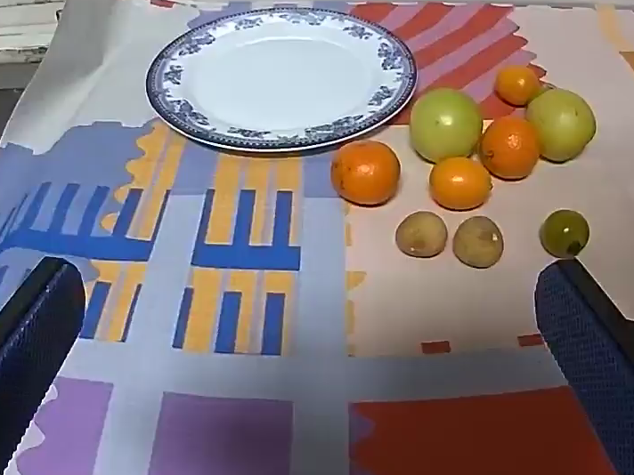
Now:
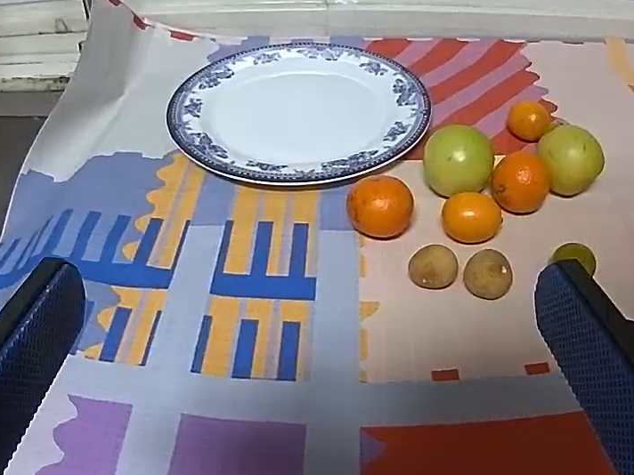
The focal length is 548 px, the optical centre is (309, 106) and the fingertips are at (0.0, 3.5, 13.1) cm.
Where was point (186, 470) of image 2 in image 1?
[170, 452]
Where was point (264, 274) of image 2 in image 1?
[246, 244]
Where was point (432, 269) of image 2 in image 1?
[420, 238]
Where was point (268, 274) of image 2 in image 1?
[251, 244]
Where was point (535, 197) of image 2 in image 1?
[525, 162]
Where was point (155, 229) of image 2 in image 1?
[134, 199]
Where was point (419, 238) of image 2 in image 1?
[407, 205]
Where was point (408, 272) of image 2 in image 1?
[395, 240]
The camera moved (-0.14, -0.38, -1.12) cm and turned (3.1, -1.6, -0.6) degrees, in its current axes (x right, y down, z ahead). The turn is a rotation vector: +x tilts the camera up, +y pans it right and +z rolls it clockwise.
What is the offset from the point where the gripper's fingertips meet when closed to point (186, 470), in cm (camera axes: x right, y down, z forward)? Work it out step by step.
Same point in image 1: (170, 452)
Lens distortion: too large to triangulate
Depth by eye ≈ 20.8 cm
Right of the camera ≈ -5.7 cm
Down from the camera ≈ 16.8 cm
Offset = (right, down, depth) - fingertips = (-5.7, 16.8, 20.8) - (0.0, 3.5, 13.1) = (-5.7, 13.3, 7.7) cm
Is that point where the fingertips would close? no
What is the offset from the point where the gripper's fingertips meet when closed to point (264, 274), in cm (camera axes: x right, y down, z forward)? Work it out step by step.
Same point in image 1: (246, 244)
Lens distortion: small
With the camera's turn undone = (246, 244) rotated by (-3.1, 1.6, 0.6) degrees = (259, 275)
Shift in x = 259 - 264 = -5 px, too small to triangulate
Depth by eye ≈ 31.7 cm
Right of the camera ≈ -2.7 cm
Down from the camera ≈ 10.0 cm
Offset = (right, down, depth) - fingertips = (-2.7, 10.0, 31.7) - (0.0, 3.5, 13.1) = (-2.7, 6.5, 18.6) cm
Is that point where the fingertips would close? no
